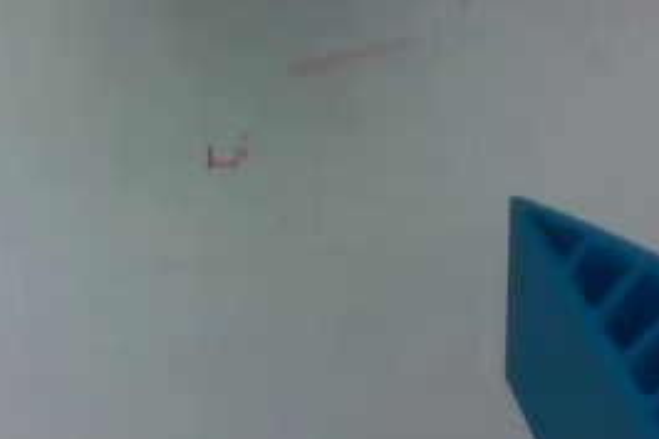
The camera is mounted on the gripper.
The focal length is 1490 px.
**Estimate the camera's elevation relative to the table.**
0.383 metres

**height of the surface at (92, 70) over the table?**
0.000 metres

